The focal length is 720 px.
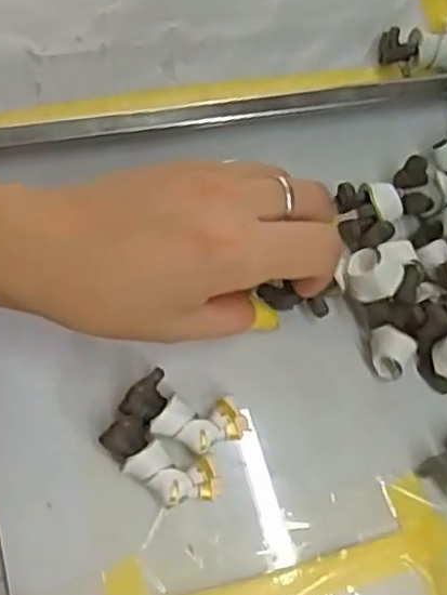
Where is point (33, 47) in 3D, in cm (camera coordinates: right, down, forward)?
(-9.3, -12.2, 34.3)

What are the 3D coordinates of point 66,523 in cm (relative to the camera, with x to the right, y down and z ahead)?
(-6.4, 9.1, 28.8)

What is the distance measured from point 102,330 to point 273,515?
0.106m

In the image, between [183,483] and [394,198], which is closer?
[183,483]

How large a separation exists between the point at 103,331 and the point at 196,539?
9.5cm

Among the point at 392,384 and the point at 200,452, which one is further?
the point at 392,384

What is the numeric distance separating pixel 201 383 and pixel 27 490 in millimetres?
84

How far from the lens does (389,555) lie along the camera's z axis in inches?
11.45

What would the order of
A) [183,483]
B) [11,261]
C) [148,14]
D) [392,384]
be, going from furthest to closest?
[148,14]
[392,384]
[183,483]
[11,261]

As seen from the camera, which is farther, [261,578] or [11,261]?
[261,578]

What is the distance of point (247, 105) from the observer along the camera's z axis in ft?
1.086

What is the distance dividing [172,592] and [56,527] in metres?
0.053

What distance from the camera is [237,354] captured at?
12.37 inches

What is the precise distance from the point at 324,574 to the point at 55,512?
0.360 ft

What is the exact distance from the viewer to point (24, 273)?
250mm

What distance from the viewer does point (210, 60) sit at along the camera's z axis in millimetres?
358

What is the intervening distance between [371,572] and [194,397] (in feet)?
0.323

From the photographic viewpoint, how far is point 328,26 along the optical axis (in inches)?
14.40

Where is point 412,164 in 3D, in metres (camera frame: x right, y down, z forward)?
(0.085, -0.060, 0.328)

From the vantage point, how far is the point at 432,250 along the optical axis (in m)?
0.316

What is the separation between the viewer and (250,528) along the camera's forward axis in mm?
293

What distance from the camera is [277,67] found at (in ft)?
1.181

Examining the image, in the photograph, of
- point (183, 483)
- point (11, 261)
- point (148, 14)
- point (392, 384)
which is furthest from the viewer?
point (148, 14)
